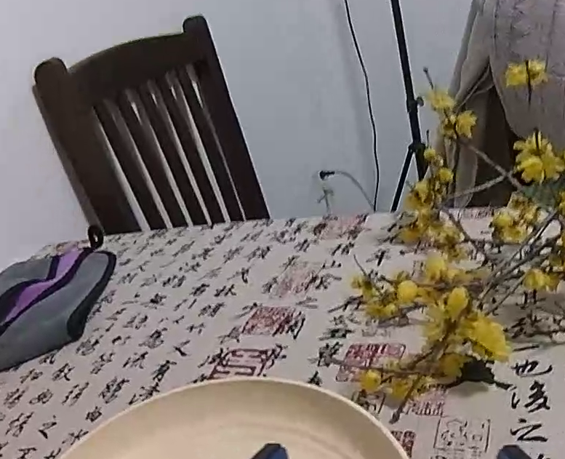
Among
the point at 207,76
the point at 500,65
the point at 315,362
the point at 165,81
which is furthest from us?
the point at 207,76

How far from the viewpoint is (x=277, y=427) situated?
258 millimetres

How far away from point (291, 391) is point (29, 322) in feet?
1.015

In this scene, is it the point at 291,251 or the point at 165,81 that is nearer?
the point at 291,251

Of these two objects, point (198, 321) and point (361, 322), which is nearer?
point (361, 322)

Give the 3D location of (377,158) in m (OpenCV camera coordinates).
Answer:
(0.299, -0.234, 1.733)

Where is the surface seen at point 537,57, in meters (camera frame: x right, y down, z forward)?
(0.364, -0.275, 0.723)

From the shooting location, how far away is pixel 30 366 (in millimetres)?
419

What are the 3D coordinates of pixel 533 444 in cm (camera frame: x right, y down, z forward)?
(11.5, 9.8, 21.6)

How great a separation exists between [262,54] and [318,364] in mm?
1108

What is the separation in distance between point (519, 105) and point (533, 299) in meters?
0.583

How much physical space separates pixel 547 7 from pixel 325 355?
0.677 m

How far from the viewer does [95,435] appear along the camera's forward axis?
0.264 m

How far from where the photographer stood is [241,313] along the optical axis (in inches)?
15.64

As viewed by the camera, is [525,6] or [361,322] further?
[525,6]

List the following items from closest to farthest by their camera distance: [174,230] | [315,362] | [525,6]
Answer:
1. [315,362]
2. [174,230]
3. [525,6]

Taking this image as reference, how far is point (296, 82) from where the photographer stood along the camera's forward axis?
1463mm

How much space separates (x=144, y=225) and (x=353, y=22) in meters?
1.025

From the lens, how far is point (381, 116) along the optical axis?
64.95 inches

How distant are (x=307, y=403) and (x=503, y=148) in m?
0.855

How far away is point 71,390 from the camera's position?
14.48 inches

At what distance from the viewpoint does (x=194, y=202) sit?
970mm

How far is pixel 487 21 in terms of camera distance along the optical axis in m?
0.841
